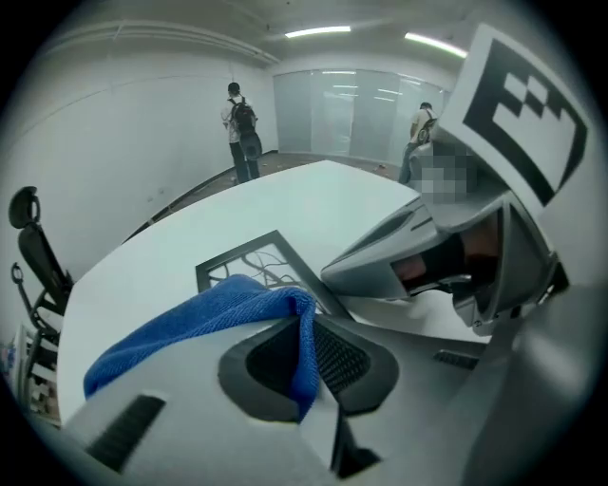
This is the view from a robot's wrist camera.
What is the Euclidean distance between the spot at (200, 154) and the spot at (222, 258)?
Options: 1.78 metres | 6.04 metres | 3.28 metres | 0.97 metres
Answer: 3.28 metres
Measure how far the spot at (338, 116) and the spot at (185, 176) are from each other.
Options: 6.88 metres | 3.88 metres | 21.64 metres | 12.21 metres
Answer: 3.88 metres
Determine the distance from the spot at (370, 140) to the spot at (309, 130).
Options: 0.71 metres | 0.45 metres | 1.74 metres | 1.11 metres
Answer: 1.74 metres
